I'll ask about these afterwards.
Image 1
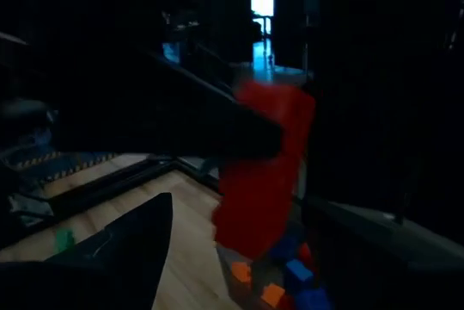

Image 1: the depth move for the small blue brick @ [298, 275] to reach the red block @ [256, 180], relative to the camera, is closer
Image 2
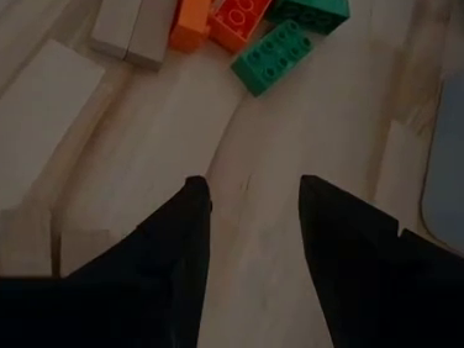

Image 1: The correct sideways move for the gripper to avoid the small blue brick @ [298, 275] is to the left.
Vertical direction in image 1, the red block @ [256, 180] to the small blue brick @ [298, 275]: down.
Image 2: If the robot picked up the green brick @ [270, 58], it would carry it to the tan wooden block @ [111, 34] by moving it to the left in the frame.
